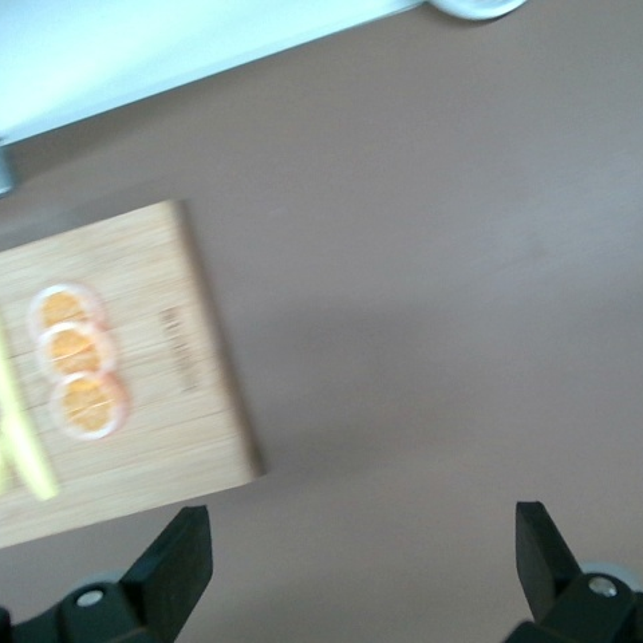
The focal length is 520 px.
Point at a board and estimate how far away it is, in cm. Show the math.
Location: (182, 448)
Endpoints: (42, 240), (115, 517)
Apparent size = sqrt((115 - 42)^2 + (517 - 240)^2) = 286 px
Real size ≈ 23.6 cm
Depth = focal length * real size / apparent size = 520 * 23.6 / 286 = 42.9 cm
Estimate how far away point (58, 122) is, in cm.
43.2
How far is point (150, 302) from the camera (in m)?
0.42
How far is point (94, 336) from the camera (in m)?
0.42
